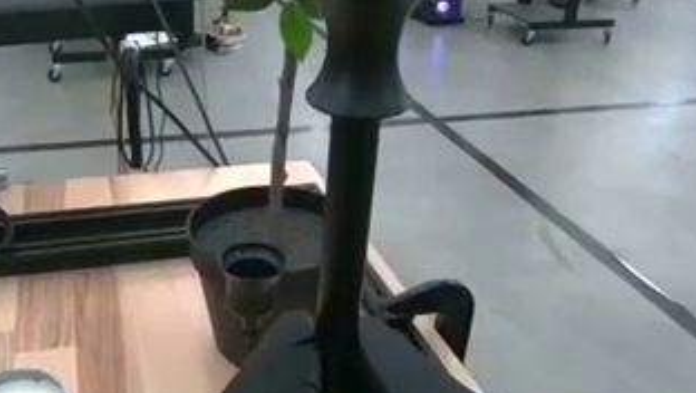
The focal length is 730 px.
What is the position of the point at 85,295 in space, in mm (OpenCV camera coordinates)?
(-215, 81, 569)

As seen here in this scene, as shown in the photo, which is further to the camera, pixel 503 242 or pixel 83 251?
pixel 503 242

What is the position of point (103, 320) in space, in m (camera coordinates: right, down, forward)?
(-0.192, 0.097, 0.545)

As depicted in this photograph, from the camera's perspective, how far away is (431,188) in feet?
9.36

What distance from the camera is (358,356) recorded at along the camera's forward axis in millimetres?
91

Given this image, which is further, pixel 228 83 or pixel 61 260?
pixel 228 83

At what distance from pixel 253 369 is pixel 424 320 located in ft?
1.60

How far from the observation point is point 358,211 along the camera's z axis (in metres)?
0.09

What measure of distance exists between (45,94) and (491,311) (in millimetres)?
2265

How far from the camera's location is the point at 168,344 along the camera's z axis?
52.7 cm

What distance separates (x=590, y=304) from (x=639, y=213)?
27.89 inches

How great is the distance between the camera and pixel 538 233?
8.576 feet

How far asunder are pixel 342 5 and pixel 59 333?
1.683 ft

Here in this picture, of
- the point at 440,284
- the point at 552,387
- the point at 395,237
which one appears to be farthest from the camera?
the point at 395,237

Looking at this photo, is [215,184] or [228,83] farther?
[228,83]

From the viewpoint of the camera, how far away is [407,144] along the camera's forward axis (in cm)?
322.2

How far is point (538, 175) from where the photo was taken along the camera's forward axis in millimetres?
3032

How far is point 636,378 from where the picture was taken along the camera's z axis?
1955 mm

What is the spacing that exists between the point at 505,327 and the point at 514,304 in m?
0.13

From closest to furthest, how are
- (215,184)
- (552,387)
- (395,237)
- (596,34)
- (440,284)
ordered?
1. (440,284)
2. (215,184)
3. (552,387)
4. (395,237)
5. (596,34)

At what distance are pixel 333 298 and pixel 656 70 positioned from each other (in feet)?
15.36

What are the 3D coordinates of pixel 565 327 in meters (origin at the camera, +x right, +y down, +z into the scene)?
(0.609, 0.373, 2.126)

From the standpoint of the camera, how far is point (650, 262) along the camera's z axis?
2494mm
